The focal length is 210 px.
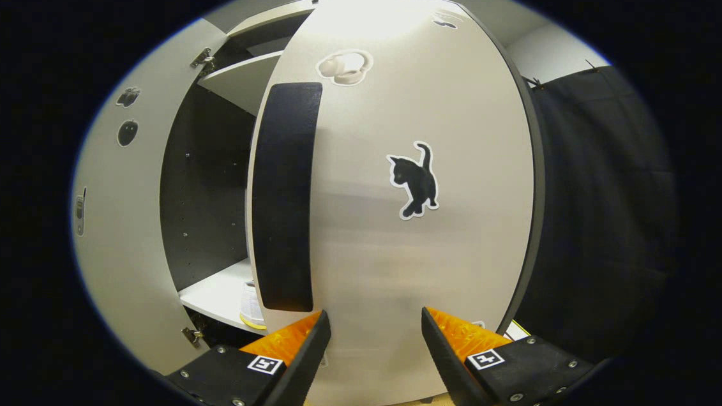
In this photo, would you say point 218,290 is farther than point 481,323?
Yes

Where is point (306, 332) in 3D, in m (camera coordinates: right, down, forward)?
(-0.036, 0.094, 0.103)

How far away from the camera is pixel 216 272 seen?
1.111 ft

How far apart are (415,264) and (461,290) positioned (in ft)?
0.175

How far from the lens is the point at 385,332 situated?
0.136m

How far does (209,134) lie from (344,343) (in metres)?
0.459

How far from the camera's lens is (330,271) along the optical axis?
0.434 feet

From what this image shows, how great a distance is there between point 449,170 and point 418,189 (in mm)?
29

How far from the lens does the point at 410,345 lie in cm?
13.7

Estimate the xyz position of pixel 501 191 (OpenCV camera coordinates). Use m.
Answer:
(0.114, -0.012, 0.137)

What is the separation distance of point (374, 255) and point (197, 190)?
376mm

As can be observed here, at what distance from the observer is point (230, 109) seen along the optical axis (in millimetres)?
358

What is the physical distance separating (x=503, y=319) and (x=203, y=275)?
49.9cm

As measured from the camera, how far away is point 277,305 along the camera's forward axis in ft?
0.346

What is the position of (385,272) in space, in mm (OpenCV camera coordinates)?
(17, 55, 134)

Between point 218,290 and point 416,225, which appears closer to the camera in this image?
point 416,225

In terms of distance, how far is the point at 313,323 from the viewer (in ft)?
0.379

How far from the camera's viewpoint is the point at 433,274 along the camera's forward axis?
0.136 meters

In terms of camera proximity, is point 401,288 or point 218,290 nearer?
point 401,288

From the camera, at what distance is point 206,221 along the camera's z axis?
13.08 inches

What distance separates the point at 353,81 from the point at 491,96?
4.89 inches
